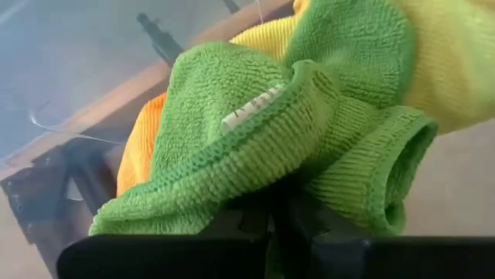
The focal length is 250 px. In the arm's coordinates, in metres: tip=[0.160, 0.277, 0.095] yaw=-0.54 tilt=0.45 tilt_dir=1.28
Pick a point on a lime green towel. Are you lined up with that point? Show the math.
Lime green towel: at (294, 132)
Spot straight below the gripper: (276, 174)
Offset right in the picture ≈ 0.008 m
Offset up in the picture ≈ 0.020 m
Picture right, in the arm's axes = (cos(yaw), sin(yaw)) = (cos(-0.54), sin(-0.54)) = (0.858, -0.514)
Picture up, in the arm's axes = (-sin(yaw), cos(yaw)) = (0.514, 0.858)
Move = offset right × picture right + offset up × picture up = 0.008 × (0.858, -0.514) + 0.020 × (0.514, 0.858) = (0.017, 0.013) m
New position = tip + move = (0.160, 0.277) + (0.017, 0.013) = (0.177, 0.290) m
Length of the move = √(0.017² + 0.013²) = 0.021 m
Lined up (within 0.02 m)? 0.021 ≥ 0.02, so no
